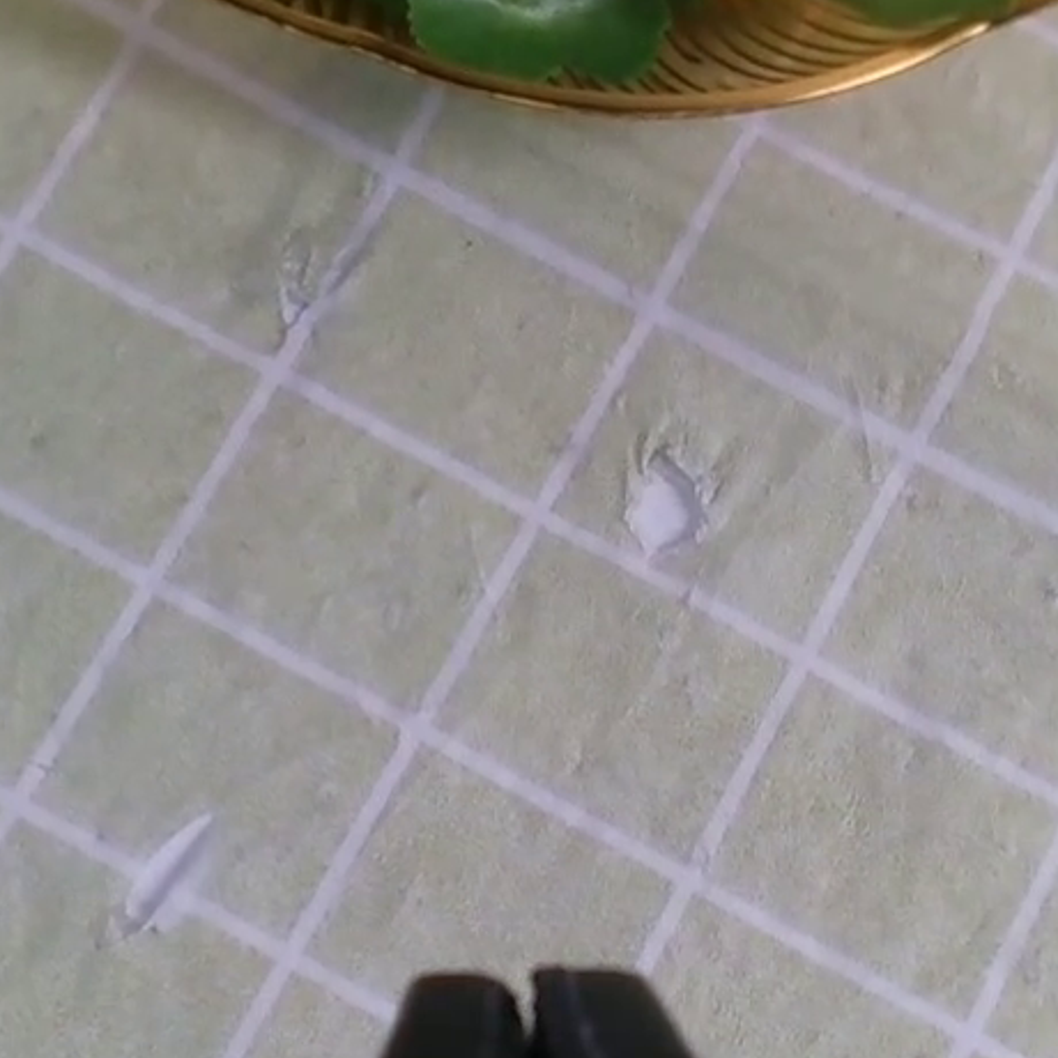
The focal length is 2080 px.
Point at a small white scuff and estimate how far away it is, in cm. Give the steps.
Pixel: (173, 868)
Endpoints: (116, 935), (216, 818)
Apparent size = sqrt((216 - 116)^2 + (935 - 818)^2) = 154 px
Actual size ≈ 2.3 cm
Depth = focal length * actual size / apparent size = 2080 * 2.3 / 154 = 31.1 cm
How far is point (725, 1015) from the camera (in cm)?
31.7
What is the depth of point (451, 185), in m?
0.345
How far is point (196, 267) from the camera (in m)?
0.339
